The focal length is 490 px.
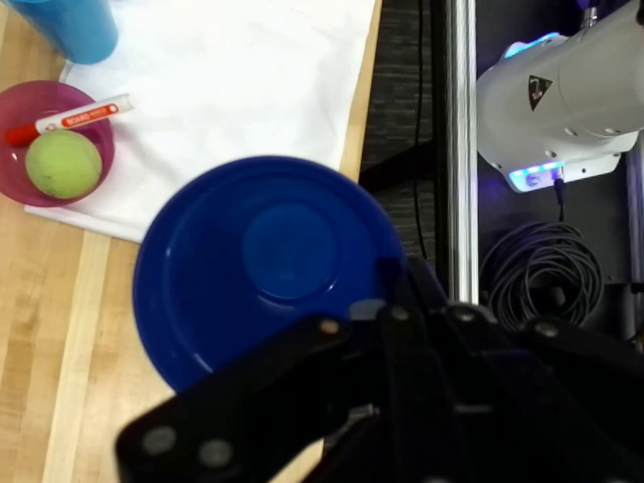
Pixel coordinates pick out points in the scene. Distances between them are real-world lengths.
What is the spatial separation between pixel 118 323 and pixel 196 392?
0.463 metres

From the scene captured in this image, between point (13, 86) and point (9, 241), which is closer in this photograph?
point (13, 86)

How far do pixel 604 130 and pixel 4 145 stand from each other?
57.8 centimetres

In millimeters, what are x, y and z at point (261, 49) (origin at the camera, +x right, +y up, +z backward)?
(-67, 216, -552)

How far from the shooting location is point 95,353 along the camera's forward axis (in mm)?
508

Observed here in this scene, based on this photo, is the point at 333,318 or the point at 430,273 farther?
the point at 430,273

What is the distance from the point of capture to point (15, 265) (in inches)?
19.43

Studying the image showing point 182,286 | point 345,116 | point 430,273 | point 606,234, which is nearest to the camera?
point 430,273

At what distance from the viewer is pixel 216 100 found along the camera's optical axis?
54.1cm

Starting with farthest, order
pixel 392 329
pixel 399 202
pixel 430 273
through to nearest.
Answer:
pixel 399 202
pixel 430 273
pixel 392 329

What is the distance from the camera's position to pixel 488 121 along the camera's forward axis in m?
0.597

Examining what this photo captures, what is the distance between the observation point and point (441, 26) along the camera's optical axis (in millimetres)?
623

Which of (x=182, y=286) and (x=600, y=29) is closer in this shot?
(x=182, y=286)

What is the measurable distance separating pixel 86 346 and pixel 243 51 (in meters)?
0.359

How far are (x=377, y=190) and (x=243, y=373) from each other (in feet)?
3.541

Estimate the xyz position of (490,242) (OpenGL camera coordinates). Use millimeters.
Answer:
(211, -1, -618)

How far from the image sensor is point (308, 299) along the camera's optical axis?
0.679ft

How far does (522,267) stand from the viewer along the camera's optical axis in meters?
0.588

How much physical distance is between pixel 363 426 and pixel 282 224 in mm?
122

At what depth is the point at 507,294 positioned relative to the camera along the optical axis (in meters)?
0.595

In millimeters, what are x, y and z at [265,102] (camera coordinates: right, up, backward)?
(-64, 157, -553)

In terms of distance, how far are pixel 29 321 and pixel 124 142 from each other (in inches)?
8.12

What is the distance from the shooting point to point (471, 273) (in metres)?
0.594
